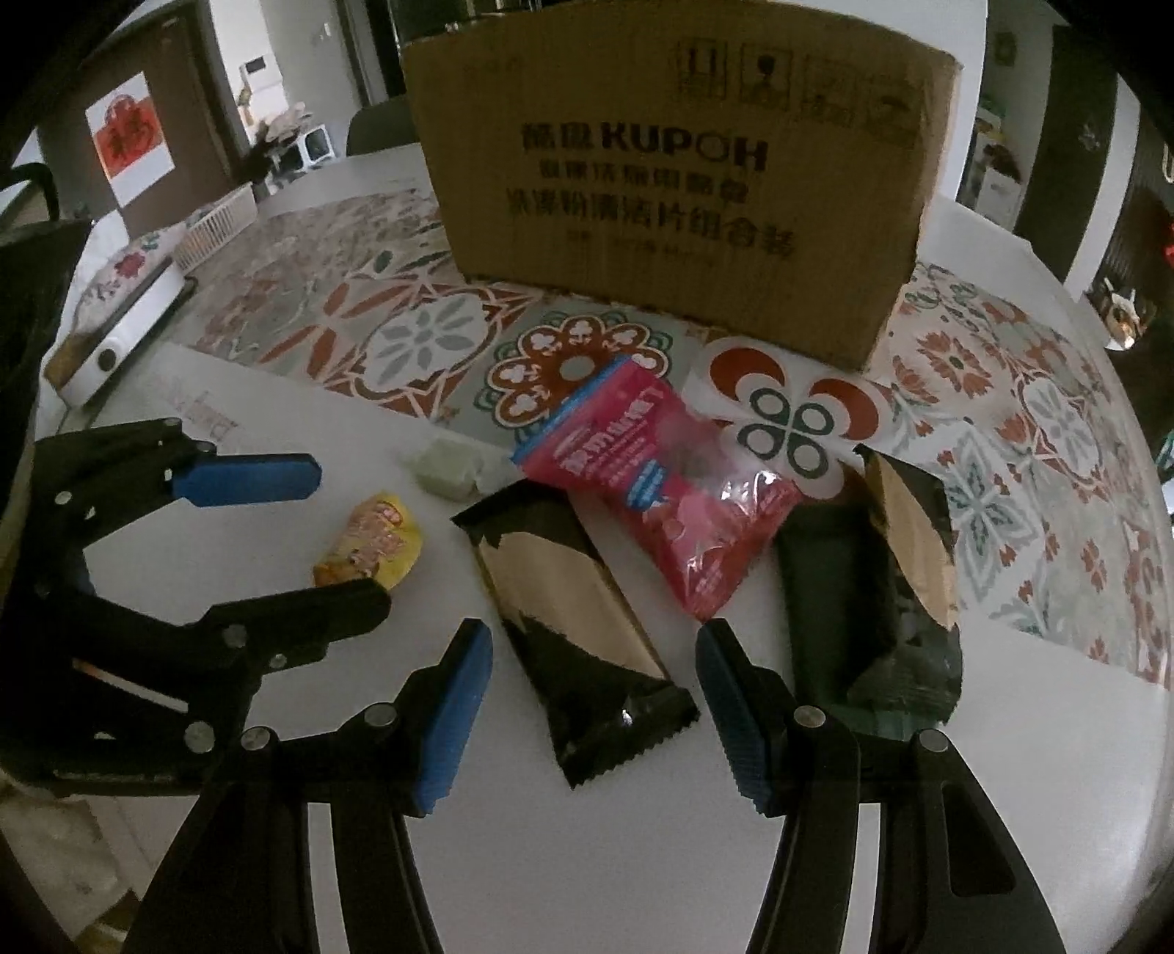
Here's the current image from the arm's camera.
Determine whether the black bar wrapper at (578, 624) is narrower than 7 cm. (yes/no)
yes

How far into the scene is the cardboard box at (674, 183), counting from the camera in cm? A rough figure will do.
~14 cm

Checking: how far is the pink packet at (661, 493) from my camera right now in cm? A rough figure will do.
~12 cm

